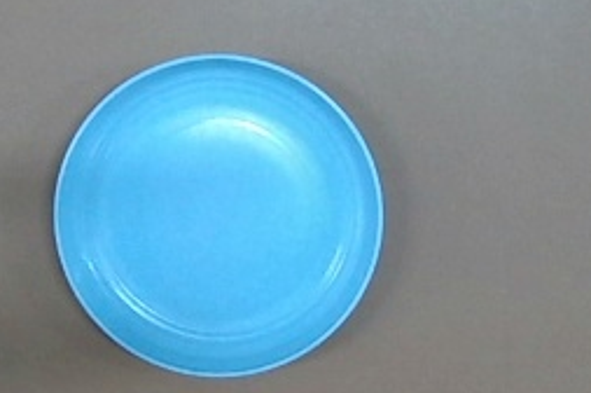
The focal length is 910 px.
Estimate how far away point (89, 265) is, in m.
0.556
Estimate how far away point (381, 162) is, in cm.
56.2
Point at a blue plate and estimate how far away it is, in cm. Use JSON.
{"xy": [220, 216], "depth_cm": 56.2}
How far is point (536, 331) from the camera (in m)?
0.593
